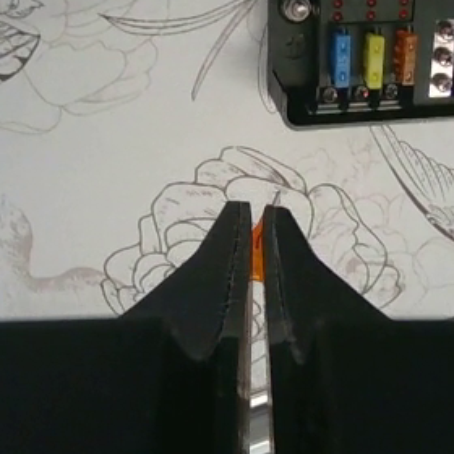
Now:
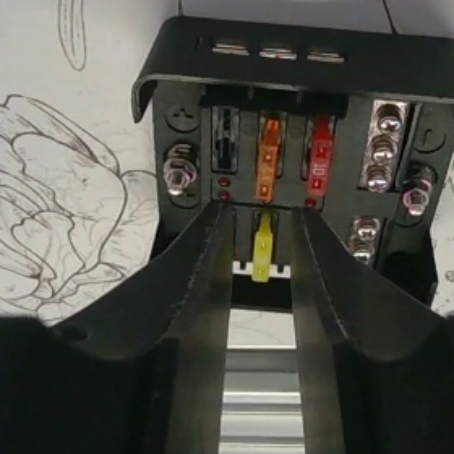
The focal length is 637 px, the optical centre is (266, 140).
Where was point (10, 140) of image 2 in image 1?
[223, 188]
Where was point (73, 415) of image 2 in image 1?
on the gripper
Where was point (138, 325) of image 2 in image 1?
on the gripper
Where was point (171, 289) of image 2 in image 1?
on the gripper
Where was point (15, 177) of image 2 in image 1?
hidden
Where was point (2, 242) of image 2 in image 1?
hidden
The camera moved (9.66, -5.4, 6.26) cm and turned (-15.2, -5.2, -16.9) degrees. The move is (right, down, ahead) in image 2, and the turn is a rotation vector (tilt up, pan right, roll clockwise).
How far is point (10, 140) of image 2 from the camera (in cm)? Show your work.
Match in image 1: (223, 188)
Lens distortion: small
Corrected for the turn = (223, 188) rotated by (15.2, 5.2, 16.9) degrees = (293, 14)
Parallax in x = 293 - 10 = 283 px
Pixels from centre = 293 - 266 = 27 px
Depth = (focal length * move right - pixels from centre * move ahead) / parallax = (637 * 9.66 - 27 * 6.26) / 283 = (6153.42 - 169.02) / 283 = 5984.4 / 283 = 21.1 cm
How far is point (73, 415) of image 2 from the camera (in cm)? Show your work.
Match in image 1: it moves with the camera, so can't triangulate
Depth: about 4.4 cm
